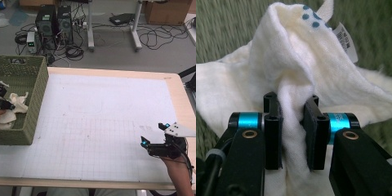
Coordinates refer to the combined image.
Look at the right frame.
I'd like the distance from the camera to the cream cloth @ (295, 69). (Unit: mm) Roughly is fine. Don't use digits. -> one hundred millimetres
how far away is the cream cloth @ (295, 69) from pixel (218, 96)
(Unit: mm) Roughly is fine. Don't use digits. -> sixty-one millimetres
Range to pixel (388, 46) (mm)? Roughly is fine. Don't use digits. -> one hundred sixty-two millimetres
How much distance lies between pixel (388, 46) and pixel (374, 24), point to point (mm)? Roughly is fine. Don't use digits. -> twenty-two millimetres
